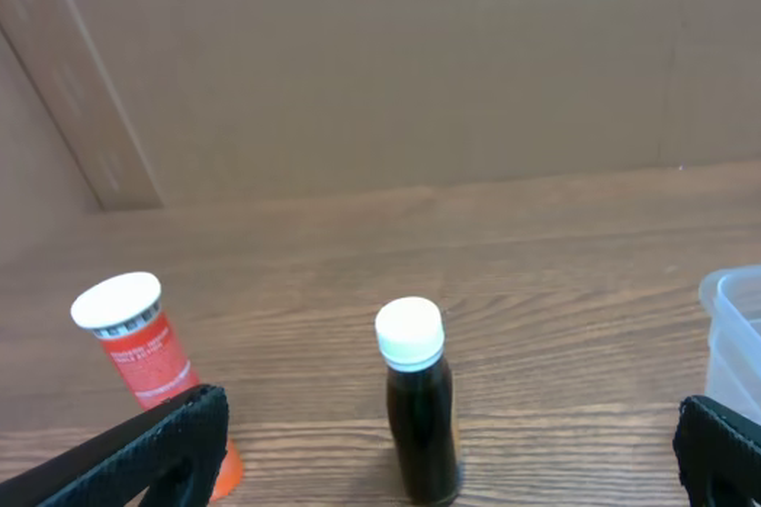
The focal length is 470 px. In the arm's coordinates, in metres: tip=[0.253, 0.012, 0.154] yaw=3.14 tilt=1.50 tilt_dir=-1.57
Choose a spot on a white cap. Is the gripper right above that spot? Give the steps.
White cap: at (118, 299)
Where the gripper would land: below the image
Gap right in the image ≈ -0.149 m
Gap up in the image ≈ 0.100 m
Image right, in the arm's axes = (cos(yaw), sin(yaw)) = (cos(3.14), sin(3.14)) = (-1.000, 0.002)
Image up, in the arm's axes = (-sin(yaw), cos(yaw)) = (-0.002, -1.000)
Move = gap right · image right + gap up · image up = -0.149 · (-1.000, 0.002) + 0.100 · (-0.002, -1.000) = (0.149, -0.100) m
Goal = tip + move = (0.253, 0.012) + (0.149, -0.100) = (0.402, -0.088) m
Length of the move = √(0.149² + (-0.100)²) = 0.179 m
Lined up (within 0.02 m)? 0.179 ≥ 0.02, so no
